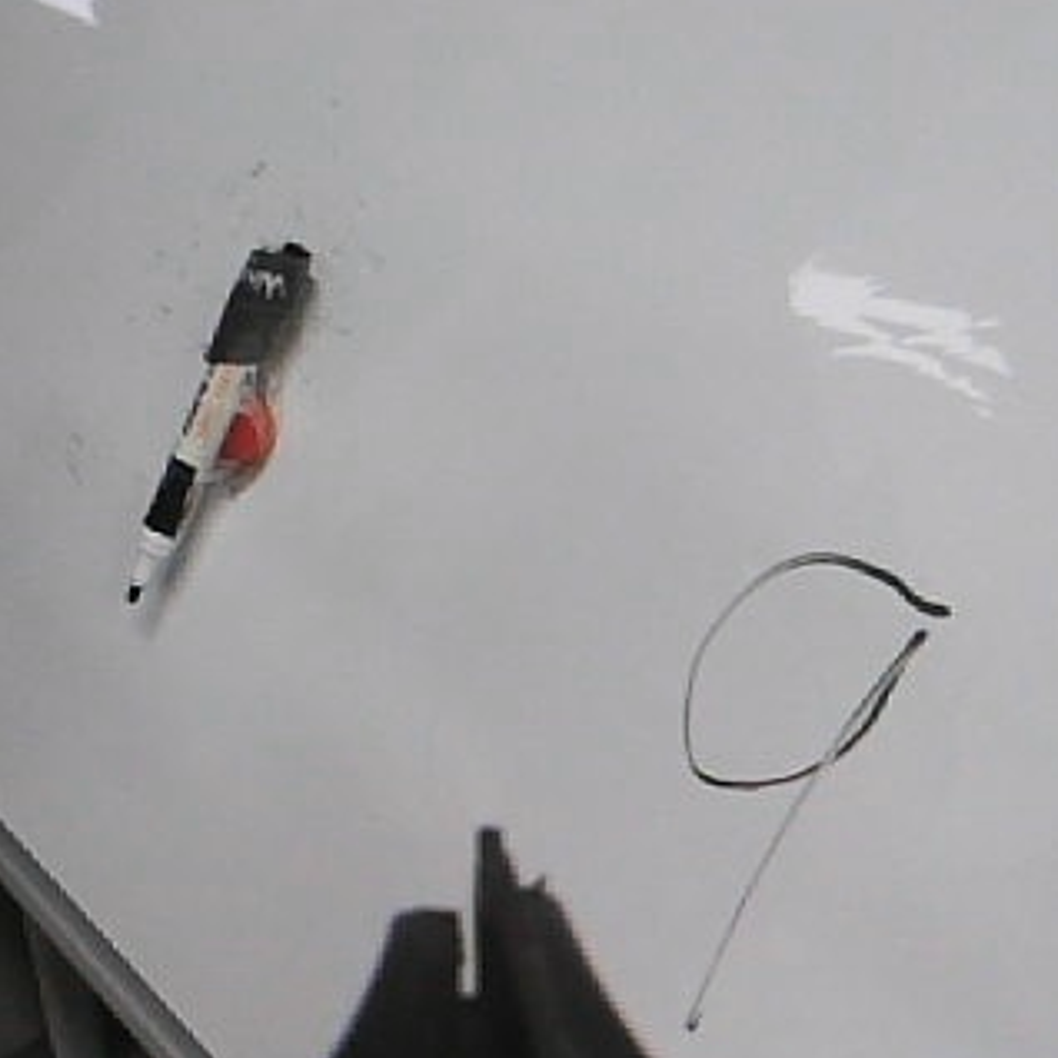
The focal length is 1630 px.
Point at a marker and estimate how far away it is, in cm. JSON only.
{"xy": [271, 294], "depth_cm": 56.9}
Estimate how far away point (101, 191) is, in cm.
66.0
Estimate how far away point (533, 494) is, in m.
0.504
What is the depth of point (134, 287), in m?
0.643
